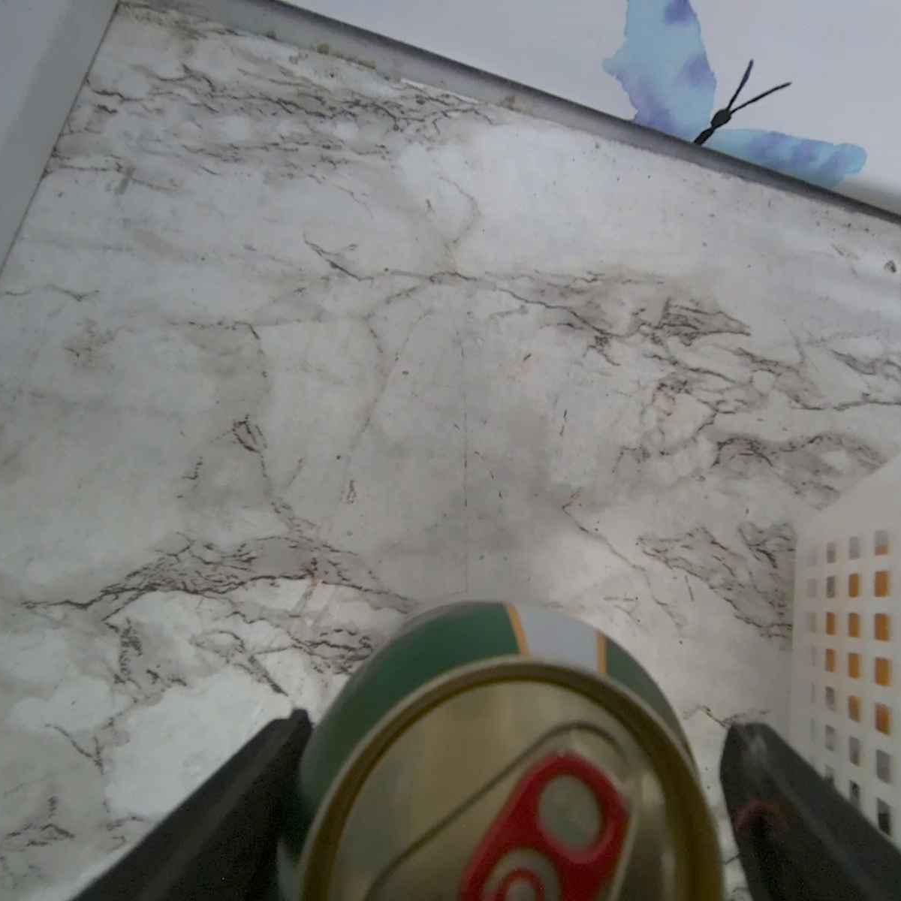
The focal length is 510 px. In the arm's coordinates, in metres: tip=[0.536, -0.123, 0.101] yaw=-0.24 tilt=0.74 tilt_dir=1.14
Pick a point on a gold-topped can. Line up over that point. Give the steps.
Gold-topped can: pixel (491, 812)
Spot straight below the gripper: (516, 745)
Offset right in the image: about -0.009 m
Offset up in the image: about 0.001 m
Image right, in the arm's axes = (cos(yaw), sin(yaw)) = (cos(-0.24), sin(-0.24)) = (0.971, -0.238)
Image up, in the arm's axes = (-sin(yaw), cos(yaw)) = (0.238, 0.971)
Move = offset right * image right + offset up * image up = -0.009 * (0.971, -0.238) + 0.001 * (0.238, 0.971) = (-0.009, 0.003) m
Goal = tip + move = (0.536, -0.123) + (-0.009, 0.003) = (0.527, -0.120) m
Length of the move = sqrt((-0.009)^2 + 0.003^2) = 0.009 m
Lined up before moving (within 0.02 m)? 0.009 < 0.02, so yes
